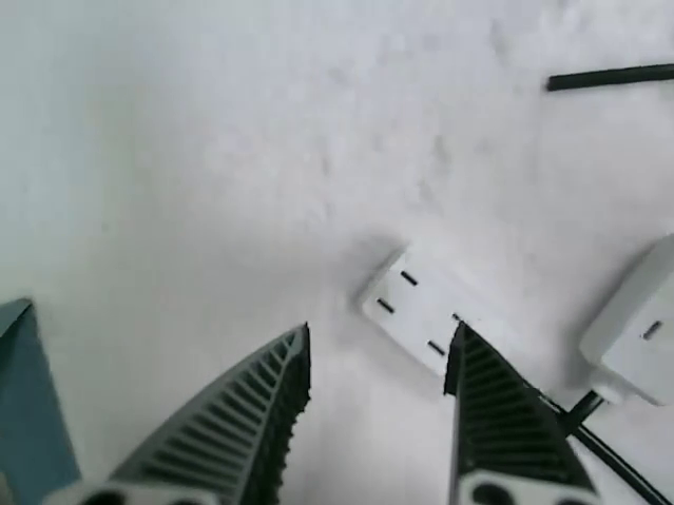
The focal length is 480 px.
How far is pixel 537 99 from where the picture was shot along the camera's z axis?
0.550ft

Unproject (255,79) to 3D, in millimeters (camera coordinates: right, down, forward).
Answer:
(-32, -69, 191)

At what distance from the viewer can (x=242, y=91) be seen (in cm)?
19.2

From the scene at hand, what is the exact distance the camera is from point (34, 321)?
21.4 cm

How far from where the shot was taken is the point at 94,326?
209 mm

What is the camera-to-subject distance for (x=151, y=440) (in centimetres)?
8.6

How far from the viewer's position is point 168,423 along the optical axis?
0.091m

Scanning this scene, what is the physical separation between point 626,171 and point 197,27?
0.171 metres

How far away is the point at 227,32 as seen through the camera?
193 mm

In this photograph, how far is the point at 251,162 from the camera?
19.2 cm

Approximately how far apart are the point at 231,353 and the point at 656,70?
0.606 feet

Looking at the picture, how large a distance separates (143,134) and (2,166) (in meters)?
0.074

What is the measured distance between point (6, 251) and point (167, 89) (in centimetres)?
10.6

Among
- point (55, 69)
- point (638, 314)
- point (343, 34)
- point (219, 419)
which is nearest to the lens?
point (219, 419)

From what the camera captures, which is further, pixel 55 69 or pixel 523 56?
pixel 55 69

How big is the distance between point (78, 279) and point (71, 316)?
0.017m

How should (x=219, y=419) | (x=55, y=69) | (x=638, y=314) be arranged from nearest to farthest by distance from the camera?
(x=219, y=419) → (x=638, y=314) → (x=55, y=69)

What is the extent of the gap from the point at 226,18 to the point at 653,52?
157 millimetres

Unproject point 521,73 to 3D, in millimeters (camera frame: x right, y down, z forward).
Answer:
(65, -63, 169)

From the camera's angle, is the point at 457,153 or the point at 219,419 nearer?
the point at 219,419

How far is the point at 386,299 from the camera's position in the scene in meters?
0.176

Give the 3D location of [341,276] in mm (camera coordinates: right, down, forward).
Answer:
(2, 9, 185)

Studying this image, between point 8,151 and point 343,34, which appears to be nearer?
point 343,34
